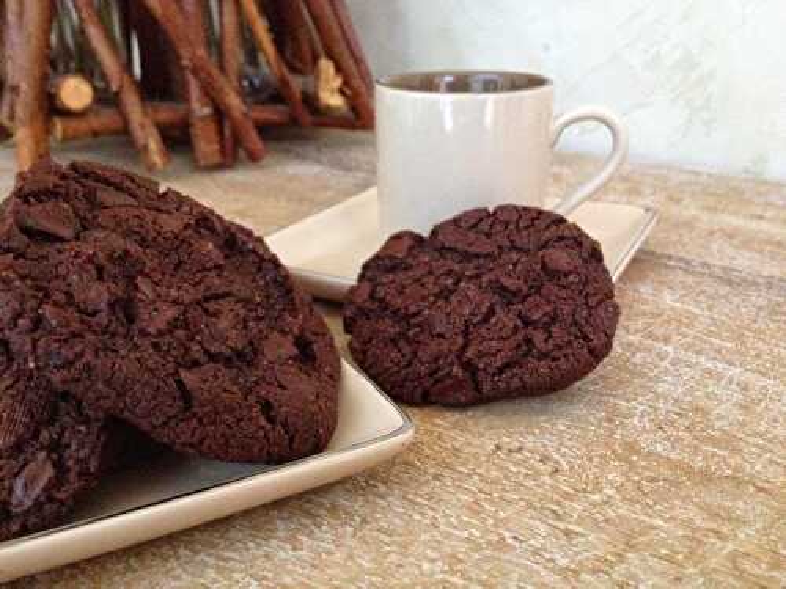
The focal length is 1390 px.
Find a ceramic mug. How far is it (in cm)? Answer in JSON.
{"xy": [473, 143], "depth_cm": 49.4}
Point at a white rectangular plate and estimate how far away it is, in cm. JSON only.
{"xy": [360, 236], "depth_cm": 54.0}
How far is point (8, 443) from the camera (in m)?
0.359
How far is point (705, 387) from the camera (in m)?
0.441
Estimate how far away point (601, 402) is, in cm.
43.2
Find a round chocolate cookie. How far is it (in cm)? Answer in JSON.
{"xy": [483, 308], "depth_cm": 42.9}
